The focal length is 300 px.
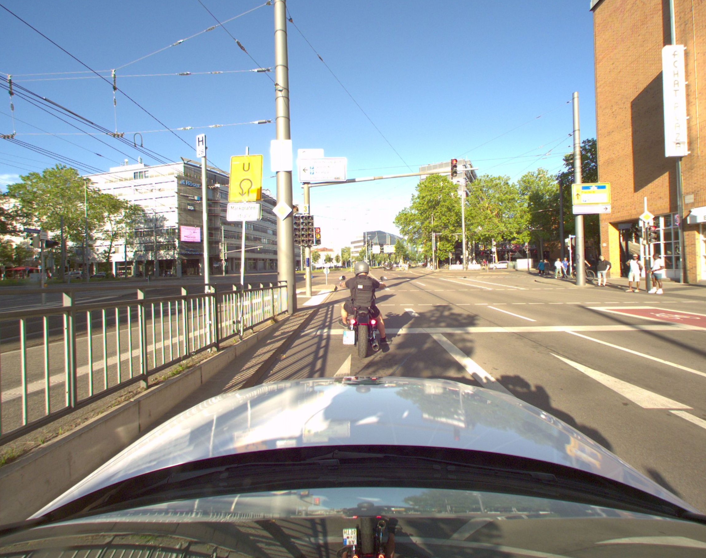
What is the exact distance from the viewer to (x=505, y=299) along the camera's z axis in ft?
40.3

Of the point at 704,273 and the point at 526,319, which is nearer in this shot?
the point at 526,319

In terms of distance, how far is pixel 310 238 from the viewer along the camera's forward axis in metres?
13.8

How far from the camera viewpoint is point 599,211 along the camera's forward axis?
57.7ft

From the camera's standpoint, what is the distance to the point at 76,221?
5117 centimetres

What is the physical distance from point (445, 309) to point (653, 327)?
16.0ft

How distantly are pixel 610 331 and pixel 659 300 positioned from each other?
7.95 m

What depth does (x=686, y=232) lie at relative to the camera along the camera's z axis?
1571 centimetres

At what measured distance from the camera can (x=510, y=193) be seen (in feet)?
204

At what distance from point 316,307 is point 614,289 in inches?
601

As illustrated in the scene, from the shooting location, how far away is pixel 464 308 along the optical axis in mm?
10105

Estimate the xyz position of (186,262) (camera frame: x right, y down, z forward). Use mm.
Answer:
(-39839, -4044, 71685)

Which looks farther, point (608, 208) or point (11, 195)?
point (11, 195)

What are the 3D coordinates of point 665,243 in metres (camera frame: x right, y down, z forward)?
(18.12, -2.05, 17.21)

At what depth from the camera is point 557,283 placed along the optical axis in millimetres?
19362

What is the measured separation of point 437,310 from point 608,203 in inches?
618

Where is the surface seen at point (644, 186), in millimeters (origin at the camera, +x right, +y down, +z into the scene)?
(17759, -5548, 17863)

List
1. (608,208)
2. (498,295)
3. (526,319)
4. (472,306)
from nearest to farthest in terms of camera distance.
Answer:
(526,319)
(472,306)
(498,295)
(608,208)

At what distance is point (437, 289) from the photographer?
17455mm

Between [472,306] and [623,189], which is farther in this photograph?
[623,189]

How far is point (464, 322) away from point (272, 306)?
4.78 metres

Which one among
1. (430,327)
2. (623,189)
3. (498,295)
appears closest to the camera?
(430,327)

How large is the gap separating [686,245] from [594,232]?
20.1m
